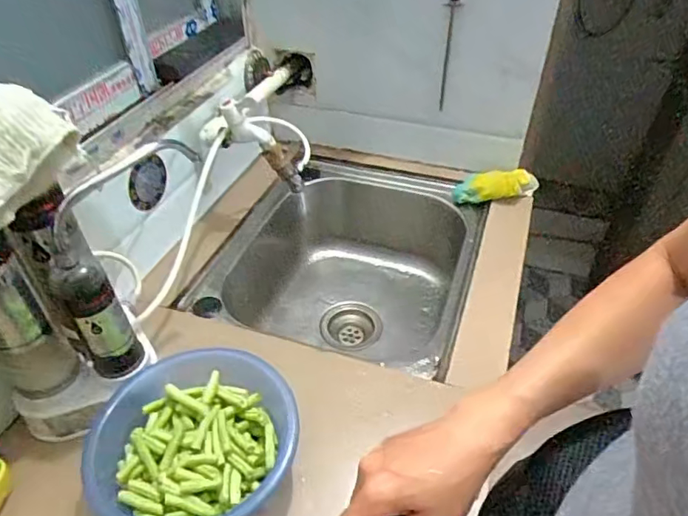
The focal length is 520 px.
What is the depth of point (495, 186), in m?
0.846
